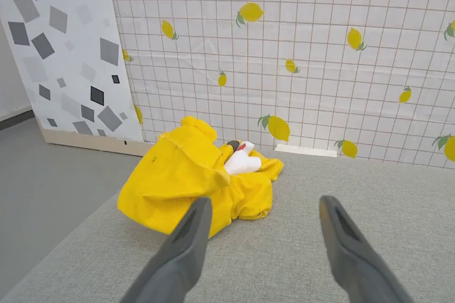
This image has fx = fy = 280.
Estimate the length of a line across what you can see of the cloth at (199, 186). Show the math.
Actual span ≈ 15.5 cm
Endpoints: (143, 157), (259, 217)
Span in the image = √((259 − 143)² + (217 − 157)²) = 131 px
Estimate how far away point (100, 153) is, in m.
1.292
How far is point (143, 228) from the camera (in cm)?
33.4
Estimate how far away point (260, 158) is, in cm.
40.4
